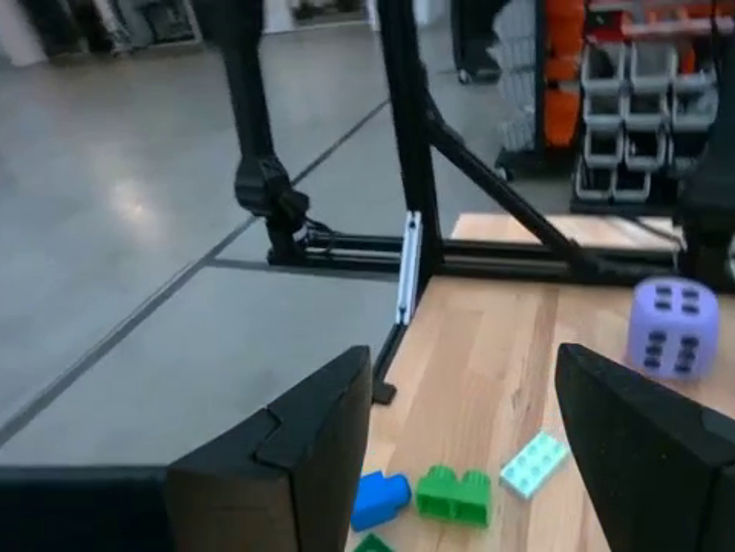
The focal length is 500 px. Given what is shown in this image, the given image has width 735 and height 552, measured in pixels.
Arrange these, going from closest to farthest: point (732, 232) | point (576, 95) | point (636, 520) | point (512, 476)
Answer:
point (636, 520)
point (512, 476)
point (732, 232)
point (576, 95)

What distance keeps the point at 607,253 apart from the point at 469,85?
3953 millimetres

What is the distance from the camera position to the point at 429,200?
65.6 centimetres

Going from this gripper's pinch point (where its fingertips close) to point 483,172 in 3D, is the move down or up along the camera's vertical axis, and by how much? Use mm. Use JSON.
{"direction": "up", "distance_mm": 147}

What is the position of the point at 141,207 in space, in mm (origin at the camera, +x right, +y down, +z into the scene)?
(-1425, -433, 3287)

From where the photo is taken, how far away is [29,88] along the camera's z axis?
5.836 meters

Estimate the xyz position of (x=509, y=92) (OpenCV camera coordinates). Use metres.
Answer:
(0.761, -0.978, 2.582)

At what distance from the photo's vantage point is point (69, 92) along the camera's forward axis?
5714 millimetres

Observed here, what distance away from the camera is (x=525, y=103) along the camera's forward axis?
2.556 metres

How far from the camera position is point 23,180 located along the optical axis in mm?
4077

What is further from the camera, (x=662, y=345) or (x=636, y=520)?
(x=662, y=345)

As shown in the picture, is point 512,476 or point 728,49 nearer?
point 512,476

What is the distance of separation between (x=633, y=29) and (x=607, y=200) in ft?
2.261

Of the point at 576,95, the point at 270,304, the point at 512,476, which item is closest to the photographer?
the point at 512,476

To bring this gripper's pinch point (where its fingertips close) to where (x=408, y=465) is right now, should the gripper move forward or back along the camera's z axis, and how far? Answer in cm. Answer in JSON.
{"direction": "forward", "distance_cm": 37.1}

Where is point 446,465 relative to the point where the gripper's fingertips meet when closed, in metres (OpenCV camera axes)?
(0.052, 0.153, 0.337)

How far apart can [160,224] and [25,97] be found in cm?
398.7

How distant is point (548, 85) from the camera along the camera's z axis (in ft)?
7.981

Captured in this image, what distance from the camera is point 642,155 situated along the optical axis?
1962 millimetres

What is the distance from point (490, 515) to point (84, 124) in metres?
5.799

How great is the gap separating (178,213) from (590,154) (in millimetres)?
2360

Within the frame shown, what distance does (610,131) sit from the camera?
6.454 feet

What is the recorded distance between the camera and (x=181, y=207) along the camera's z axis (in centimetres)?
319.5

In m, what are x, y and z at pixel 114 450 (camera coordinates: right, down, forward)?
(-0.820, 0.568, 1.684)

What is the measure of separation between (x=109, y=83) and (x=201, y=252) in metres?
4.085

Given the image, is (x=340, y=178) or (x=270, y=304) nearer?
(x=270, y=304)

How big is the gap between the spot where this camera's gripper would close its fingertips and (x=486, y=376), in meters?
0.467
